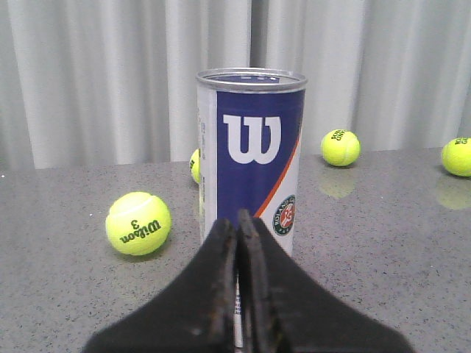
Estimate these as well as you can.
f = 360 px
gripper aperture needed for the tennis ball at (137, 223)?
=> Edge to edge, the tennis ball at (137, 223) spans 68 millimetres.
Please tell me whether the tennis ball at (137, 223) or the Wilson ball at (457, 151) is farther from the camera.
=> Looking at the tennis ball at (137, 223) and the Wilson ball at (457, 151), the one further back is the Wilson ball.
